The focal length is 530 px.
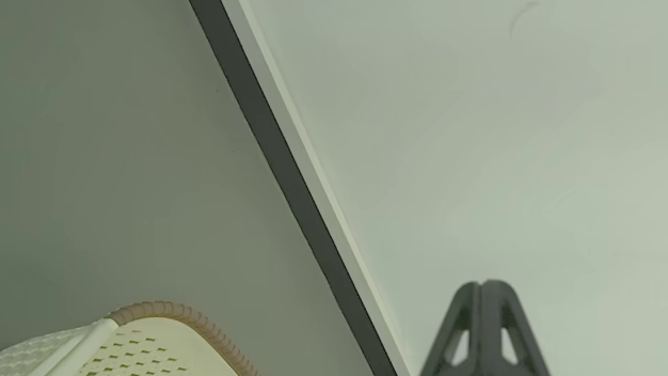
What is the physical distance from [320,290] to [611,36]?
51.6 centimetres

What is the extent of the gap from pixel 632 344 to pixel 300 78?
586 millimetres

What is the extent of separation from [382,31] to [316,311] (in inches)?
15.72

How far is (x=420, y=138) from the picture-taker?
62.8 centimetres

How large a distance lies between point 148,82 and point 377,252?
35.1cm

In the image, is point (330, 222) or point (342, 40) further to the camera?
point (330, 222)

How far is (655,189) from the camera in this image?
0.54 meters

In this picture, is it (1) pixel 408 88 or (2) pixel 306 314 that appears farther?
(2) pixel 306 314

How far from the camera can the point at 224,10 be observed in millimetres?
633

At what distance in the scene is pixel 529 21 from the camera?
50.9cm

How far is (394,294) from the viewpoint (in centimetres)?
79.3

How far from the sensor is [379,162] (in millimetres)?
671

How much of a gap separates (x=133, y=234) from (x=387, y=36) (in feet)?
1.05

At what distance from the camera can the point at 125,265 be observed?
538mm

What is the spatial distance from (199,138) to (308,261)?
23.1 cm

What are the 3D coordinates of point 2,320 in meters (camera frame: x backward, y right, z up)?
(-0.445, -0.243, -0.101)

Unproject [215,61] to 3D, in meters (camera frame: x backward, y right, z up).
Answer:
(-0.680, -0.133, 0.145)

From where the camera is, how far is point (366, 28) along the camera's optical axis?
0.58 meters

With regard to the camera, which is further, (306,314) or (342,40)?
(306,314)

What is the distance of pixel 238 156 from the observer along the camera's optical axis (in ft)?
2.26

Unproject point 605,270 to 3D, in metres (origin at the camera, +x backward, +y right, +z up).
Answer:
(-0.629, 0.354, -0.107)
